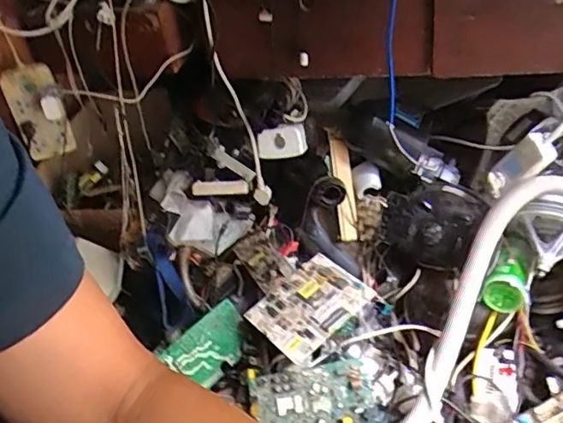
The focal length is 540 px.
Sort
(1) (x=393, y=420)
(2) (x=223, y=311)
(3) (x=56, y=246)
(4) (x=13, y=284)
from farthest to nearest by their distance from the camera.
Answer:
(2) (x=223, y=311) > (1) (x=393, y=420) > (3) (x=56, y=246) > (4) (x=13, y=284)

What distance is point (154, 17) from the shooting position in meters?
0.936

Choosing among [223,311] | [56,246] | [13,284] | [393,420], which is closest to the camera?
[13,284]

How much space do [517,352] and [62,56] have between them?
3.266ft

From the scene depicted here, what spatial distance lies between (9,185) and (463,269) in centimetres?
84.2

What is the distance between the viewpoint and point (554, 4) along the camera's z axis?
750 millimetres

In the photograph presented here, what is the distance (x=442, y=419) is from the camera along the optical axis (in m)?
0.925

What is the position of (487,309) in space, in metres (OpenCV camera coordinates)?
(0.372, 0.177, 0.969)

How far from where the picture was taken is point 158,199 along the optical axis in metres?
1.037

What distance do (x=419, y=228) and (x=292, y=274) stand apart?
0.253m

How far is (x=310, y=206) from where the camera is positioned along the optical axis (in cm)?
111.0

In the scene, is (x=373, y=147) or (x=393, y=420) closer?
(x=393, y=420)

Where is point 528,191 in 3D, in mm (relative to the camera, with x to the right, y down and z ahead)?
(408, -33, 884)

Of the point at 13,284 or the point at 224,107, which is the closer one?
the point at 13,284

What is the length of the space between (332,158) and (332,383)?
443mm

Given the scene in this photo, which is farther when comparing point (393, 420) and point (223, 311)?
point (223, 311)

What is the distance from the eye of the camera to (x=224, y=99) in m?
1.025

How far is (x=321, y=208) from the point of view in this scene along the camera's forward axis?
1120 mm

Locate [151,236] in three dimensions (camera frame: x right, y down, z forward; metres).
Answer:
(-0.242, 0.047, 0.994)

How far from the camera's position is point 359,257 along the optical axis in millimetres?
1131

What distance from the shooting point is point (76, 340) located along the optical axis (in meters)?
0.285

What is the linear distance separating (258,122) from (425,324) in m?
0.486

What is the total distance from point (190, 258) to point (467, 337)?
53.8 cm
